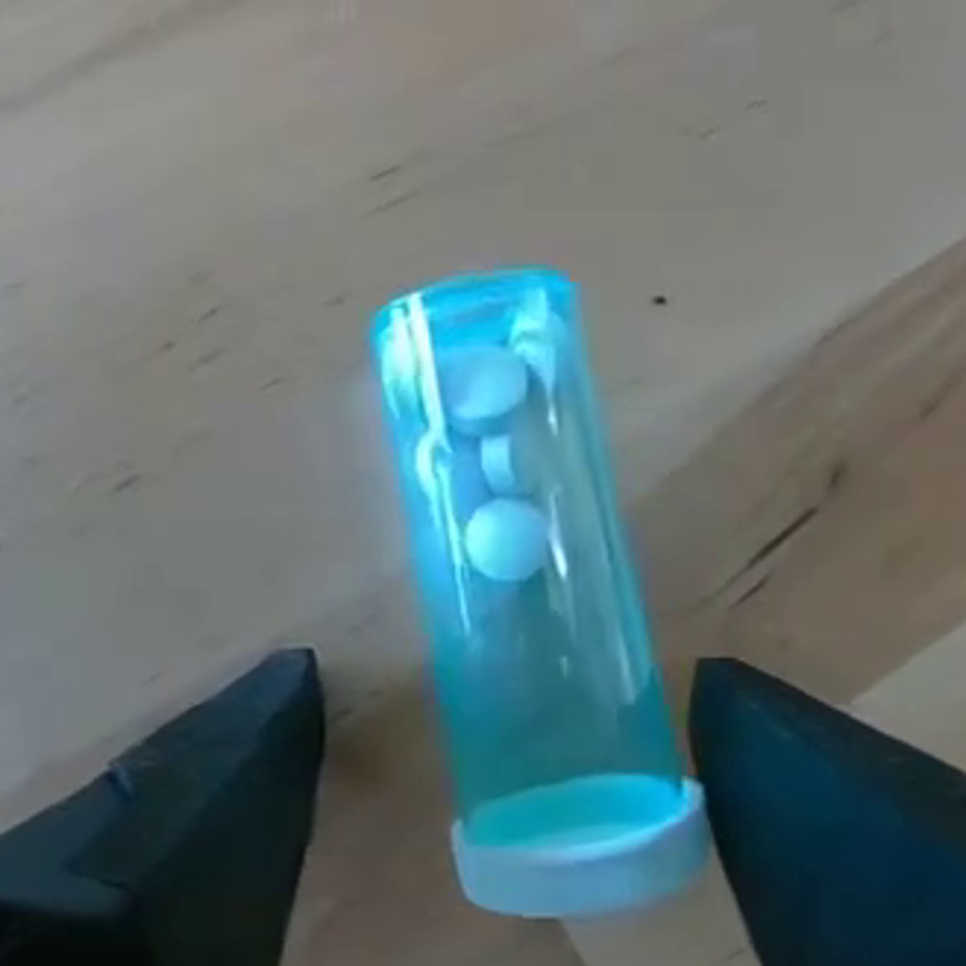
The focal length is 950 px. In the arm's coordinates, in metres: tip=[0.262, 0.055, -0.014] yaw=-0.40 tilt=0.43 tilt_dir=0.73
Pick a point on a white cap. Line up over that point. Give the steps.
White cap: pixel (568, 876)
Where the gripper would land: (522, 702)
Gap right in the image ≈ 0.000 m
Gap up in the image ≈ -0.014 m
Image right, in the arm's axes = (cos(yaw), sin(yaw)) = (cos(-0.40), sin(-0.40)) = (0.921, -0.389)
Image up, in the arm's axes = (-sin(yaw), cos(yaw)) = (0.389, 0.921)
Move = gap right * image right + gap up * image up = 0.000 * (0.921, -0.389) + (-0.014) * (0.389, 0.921) = (-0.005, -0.013) m
New position = tip + move = (0.262, 0.055) + (-0.005, -0.013) = (0.257, 0.042) m
Distance to move = sqrt((-0.005)^2 + (-0.013)^2) = 0.014 m
Lined up before moving (within 0.02 m)? 0.014 < 0.02, so yes
